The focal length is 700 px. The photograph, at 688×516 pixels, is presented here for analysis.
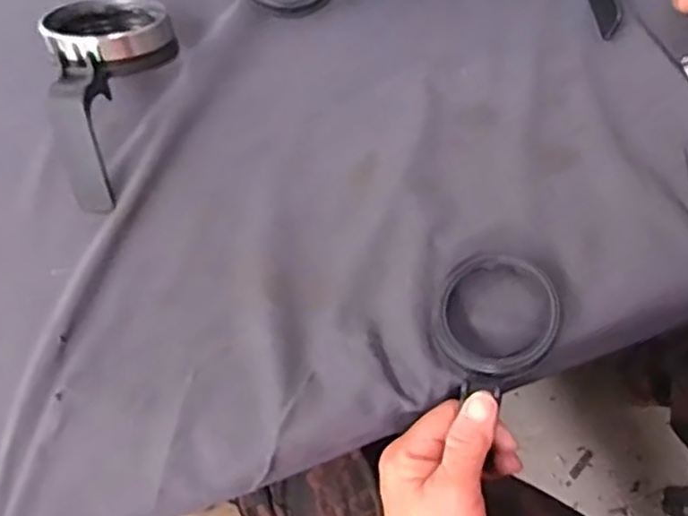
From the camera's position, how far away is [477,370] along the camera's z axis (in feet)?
1.233

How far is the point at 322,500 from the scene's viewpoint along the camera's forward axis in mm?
430

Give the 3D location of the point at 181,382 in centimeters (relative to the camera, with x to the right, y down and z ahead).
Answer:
(-8.5, 7.0, 40.6)

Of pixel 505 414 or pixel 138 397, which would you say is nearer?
pixel 138 397

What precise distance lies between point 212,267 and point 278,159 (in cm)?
7.6

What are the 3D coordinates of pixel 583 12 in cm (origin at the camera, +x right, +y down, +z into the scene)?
(15.6, -15.8, 44.8)

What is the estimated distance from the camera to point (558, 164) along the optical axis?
1.339 ft

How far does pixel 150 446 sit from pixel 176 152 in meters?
0.179

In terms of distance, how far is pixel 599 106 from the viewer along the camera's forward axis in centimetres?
41.8

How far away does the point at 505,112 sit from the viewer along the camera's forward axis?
43.0cm

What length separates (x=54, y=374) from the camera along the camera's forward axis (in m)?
0.422

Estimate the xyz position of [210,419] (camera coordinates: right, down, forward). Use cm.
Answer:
(-6.9, 8.9, 39.6)

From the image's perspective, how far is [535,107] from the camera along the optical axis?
426 mm

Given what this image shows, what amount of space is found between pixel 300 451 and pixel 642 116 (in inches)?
11.14

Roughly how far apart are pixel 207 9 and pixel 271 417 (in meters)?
0.289

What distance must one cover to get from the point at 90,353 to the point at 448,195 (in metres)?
0.218

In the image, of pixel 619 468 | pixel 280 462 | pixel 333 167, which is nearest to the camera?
pixel 280 462

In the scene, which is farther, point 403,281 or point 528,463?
point 528,463

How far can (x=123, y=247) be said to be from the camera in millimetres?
452

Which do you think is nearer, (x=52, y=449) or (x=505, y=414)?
(x=52, y=449)

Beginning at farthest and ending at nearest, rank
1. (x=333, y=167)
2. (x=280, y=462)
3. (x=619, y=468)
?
1. (x=619, y=468)
2. (x=333, y=167)
3. (x=280, y=462)

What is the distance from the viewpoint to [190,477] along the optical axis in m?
0.389

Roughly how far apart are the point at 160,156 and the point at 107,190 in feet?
0.122
